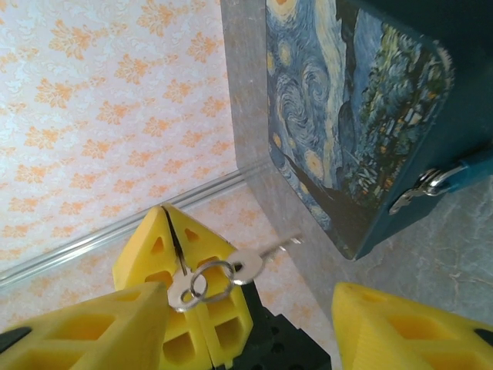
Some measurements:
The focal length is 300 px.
For someone standing across from the camera and looking straight back at it, is the silver key at (182, 287) to the right or left of the teal padlock at (471, 164)?
right

If you listed the objects in the order a Hebrew reader scans a line, which comes last, the silver key at (182, 287) or the teal padlock at (471, 164)?
the silver key

Moving your eyes upward from the bottom of the picture, which do you hit first: the silver key at (182, 287) or the teal padlock at (471, 164)?
the silver key

